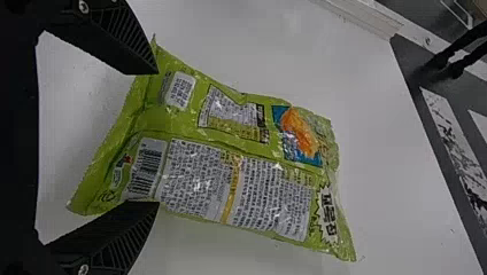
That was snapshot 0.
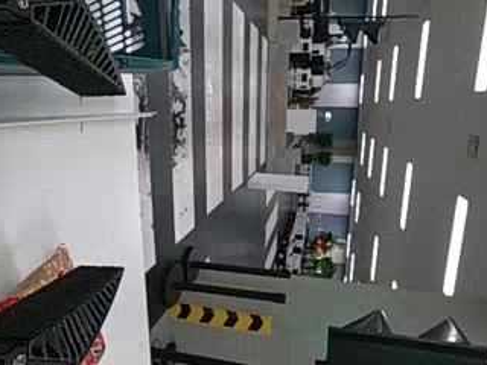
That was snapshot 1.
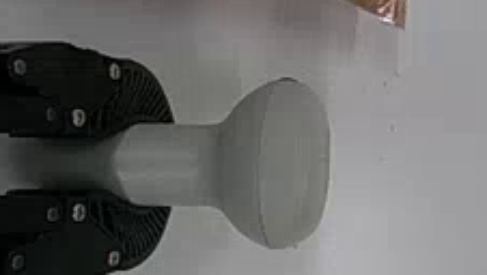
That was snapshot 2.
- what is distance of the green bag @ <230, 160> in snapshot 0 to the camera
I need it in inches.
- 8.0 inches
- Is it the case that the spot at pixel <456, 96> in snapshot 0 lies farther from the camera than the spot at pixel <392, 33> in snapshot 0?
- yes
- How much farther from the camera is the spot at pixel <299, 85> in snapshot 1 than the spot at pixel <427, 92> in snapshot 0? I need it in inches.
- 253.1 inches
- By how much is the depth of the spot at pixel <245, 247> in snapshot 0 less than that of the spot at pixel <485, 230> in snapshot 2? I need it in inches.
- 4.4 inches
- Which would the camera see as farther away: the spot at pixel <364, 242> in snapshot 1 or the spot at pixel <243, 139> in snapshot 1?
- the spot at pixel <364, 242> in snapshot 1
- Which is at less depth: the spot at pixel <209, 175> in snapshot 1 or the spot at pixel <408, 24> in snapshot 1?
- the spot at pixel <209, 175> in snapshot 1
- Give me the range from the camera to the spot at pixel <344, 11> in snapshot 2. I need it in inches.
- 11.2 inches
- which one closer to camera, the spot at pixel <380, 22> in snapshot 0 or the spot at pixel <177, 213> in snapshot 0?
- the spot at pixel <177, 213> in snapshot 0
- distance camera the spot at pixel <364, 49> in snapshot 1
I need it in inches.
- 478.8 inches
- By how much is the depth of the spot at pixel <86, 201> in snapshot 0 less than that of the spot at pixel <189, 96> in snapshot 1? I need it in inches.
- 99.2 inches
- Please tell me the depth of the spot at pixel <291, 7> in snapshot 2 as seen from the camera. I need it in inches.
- 10.7 inches
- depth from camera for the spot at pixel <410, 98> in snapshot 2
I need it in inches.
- 12.0 inches
